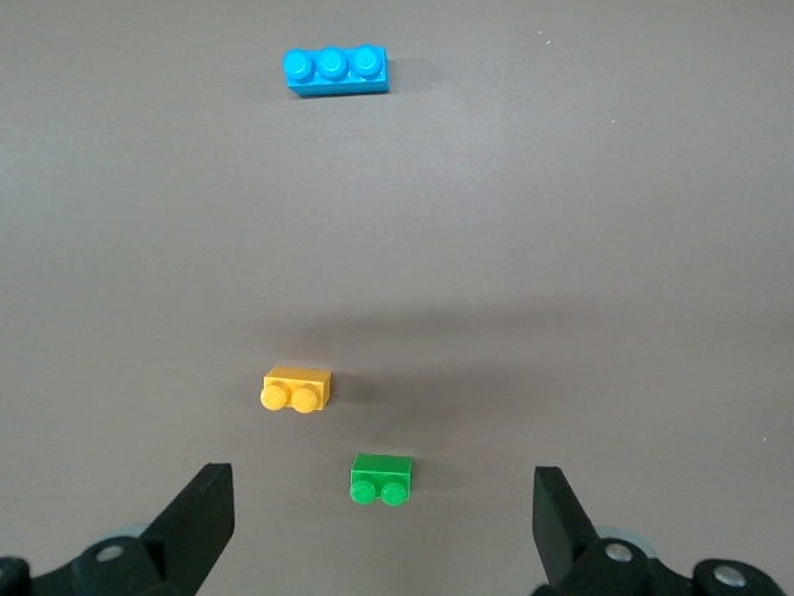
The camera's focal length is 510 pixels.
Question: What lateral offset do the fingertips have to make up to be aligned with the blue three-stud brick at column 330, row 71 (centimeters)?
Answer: Roughly 7.0 centimeters to the left.

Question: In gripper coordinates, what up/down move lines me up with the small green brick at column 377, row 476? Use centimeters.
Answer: It's 16.9 centimeters down in the gripper's frame.

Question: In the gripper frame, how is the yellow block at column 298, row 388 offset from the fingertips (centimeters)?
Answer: Shift 11.1 centimeters to the left, 7.3 centimeters down and 34.7 centimeters forward.

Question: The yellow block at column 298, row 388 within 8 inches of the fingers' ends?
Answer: Nope

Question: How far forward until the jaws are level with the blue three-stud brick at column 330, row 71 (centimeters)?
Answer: 31.7 centimeters more.

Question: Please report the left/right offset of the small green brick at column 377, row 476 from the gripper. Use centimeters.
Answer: Approximately 3.2 centimeters to the left.

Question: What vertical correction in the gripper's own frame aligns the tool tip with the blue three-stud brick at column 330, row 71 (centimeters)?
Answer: Move 22.8 centimeters up.

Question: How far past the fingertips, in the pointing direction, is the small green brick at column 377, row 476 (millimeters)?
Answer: About 355 millimeters along the axis.

